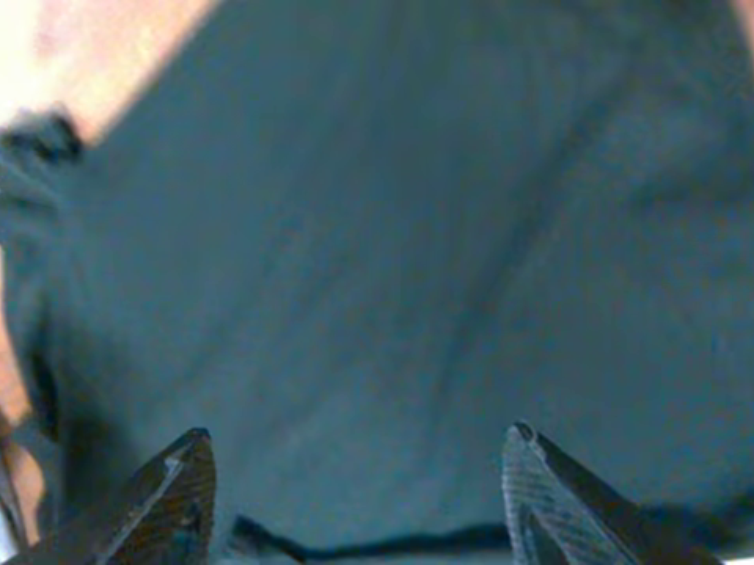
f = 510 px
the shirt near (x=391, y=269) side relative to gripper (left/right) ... Right
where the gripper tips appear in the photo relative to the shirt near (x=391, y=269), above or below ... Below
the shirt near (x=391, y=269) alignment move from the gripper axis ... 2.0cm right, then 4.8cm down
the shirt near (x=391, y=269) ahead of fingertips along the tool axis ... 20.7cm
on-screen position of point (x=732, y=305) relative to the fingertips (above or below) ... Above
